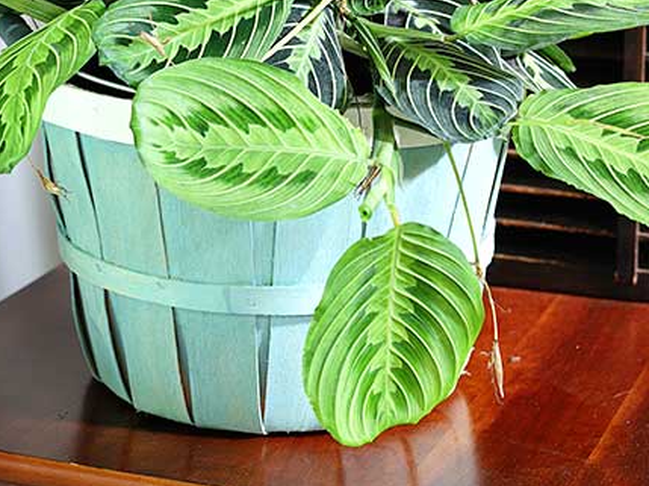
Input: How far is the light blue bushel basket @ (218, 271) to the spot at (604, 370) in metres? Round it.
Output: 0.3
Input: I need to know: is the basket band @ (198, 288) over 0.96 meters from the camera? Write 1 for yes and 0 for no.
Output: 1
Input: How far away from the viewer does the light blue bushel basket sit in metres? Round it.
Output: 1.4
